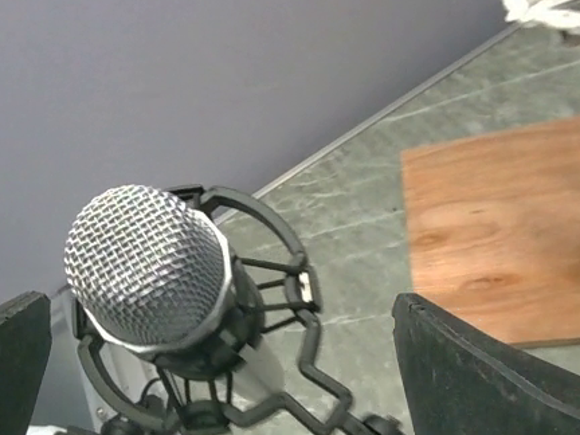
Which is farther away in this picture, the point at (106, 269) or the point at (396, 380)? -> The point at (396, 380)
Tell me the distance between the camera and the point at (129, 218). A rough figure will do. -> 162 millimeters
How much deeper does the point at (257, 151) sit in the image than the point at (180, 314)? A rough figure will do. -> 515 millimeters
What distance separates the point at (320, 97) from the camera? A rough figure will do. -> 674 millimeters
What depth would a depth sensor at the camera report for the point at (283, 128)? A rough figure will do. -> 679 millimeters
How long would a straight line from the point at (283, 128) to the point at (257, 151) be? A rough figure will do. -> 41 millimeters
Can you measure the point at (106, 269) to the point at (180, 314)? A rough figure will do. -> 25 millimeters
